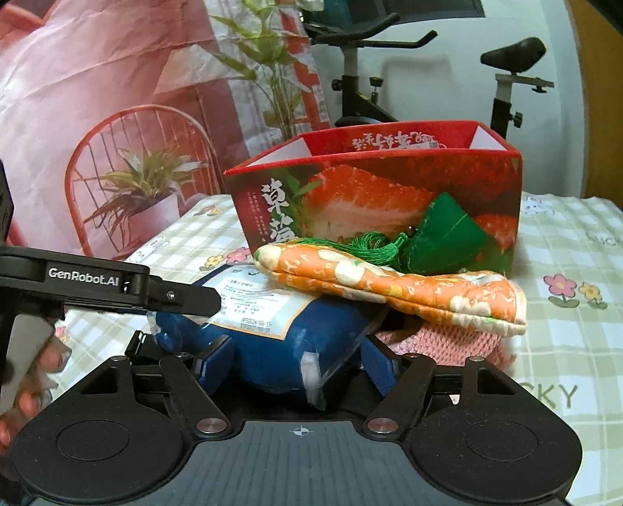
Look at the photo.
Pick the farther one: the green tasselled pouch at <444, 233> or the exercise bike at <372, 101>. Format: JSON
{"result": "exercise bike"}
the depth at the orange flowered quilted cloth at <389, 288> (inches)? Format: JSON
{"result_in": 5.4}
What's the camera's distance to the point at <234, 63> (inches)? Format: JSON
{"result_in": 26.7}
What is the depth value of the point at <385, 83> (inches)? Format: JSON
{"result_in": 43.6}
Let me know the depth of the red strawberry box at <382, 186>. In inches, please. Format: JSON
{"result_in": 9.7}
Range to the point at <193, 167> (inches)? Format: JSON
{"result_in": 27.5}
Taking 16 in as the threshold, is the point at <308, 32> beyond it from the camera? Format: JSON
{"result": true}
